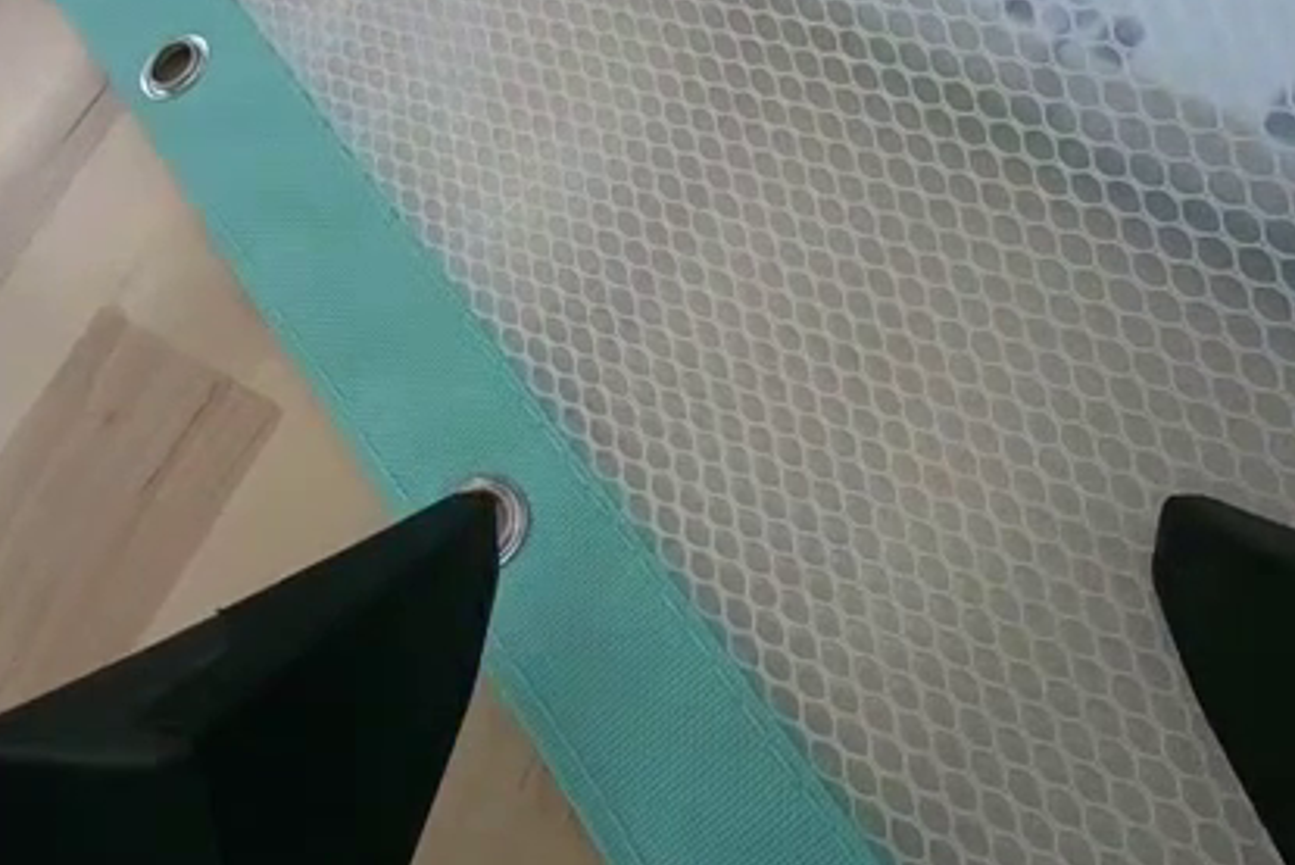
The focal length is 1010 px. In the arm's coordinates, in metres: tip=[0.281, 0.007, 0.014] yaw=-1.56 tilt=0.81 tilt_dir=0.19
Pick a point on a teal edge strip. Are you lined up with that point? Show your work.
Teal edge strip: at (728, 838)
Where the gripper would land, going straight down: (831, 609)
Offset right in the picture: about -0.014 m
Offset up in the picture: about -0.028 m
Picture right, in the arm's axes = (cos(yaw), sin(yaw)) = (cos(-1.56), sin(-1.56)) = (0.011, -1.000)
Picture up, in the arm's axes = (-sin(yaw), cos(yaw)) = (1.000, 0.011)
Move = offset right * picture right + offset up * picture up = -0.014 * (0.011, -1.000) + (-0.028) * (1.000, 0.011) = (-0.028, 0.014) m
Goal = tip + move = (0.281, 0.007) + (-0.028, 0.014) = (0.253, 0.021) m
Length of the move = sqrt((-0.028)^2 + 0.014^2) = 0.031 m
Lined up (within 0.02 m)? 0.031 >= 0.02, so no
